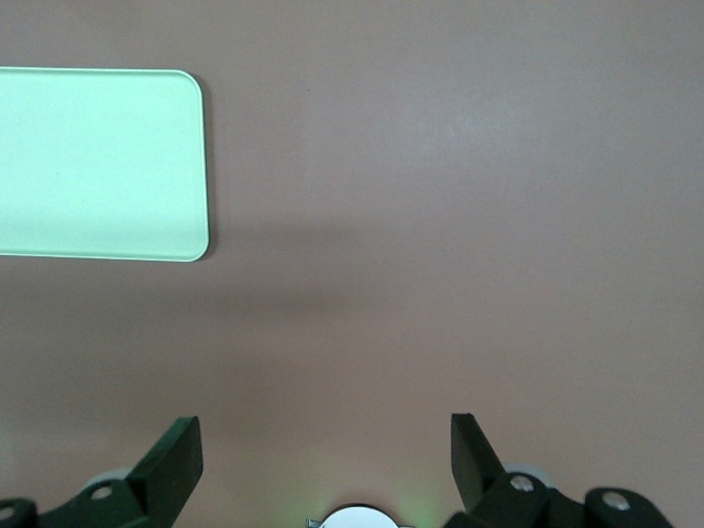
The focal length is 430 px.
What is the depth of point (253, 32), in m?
0.56
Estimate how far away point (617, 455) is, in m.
0.67
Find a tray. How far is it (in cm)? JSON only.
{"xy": [103, 145], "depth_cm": 60.5}
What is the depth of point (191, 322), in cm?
66.0
